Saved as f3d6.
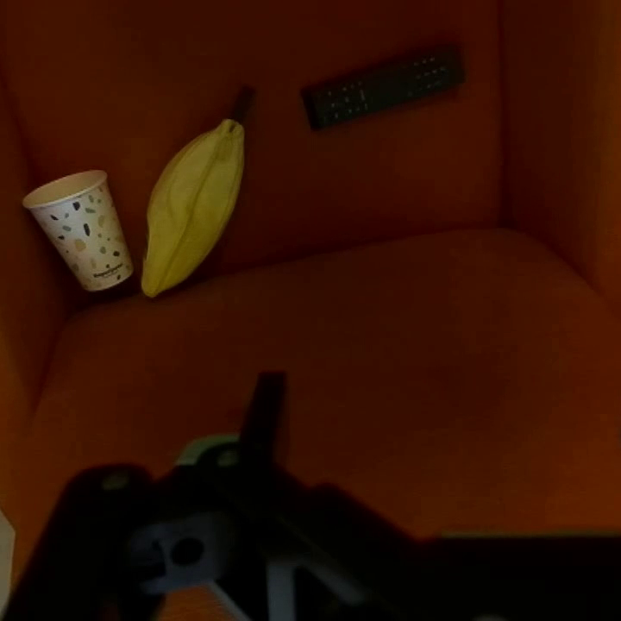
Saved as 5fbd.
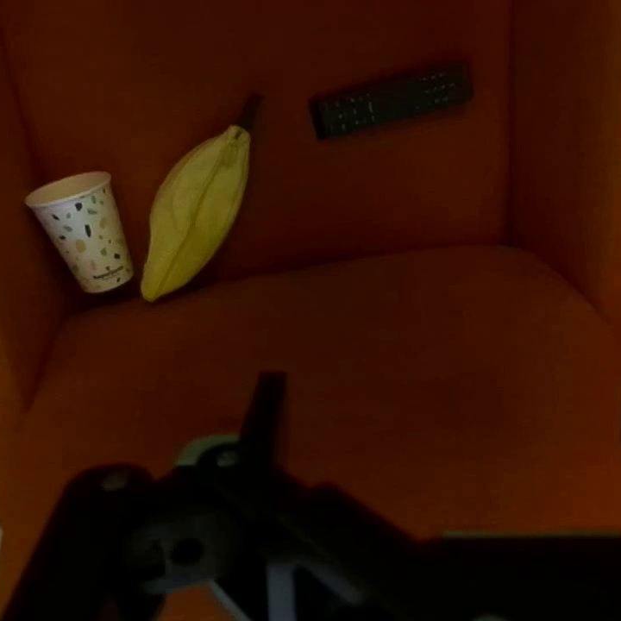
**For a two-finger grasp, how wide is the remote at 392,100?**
0.044 m

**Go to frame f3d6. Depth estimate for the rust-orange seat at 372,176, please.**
0.765 m

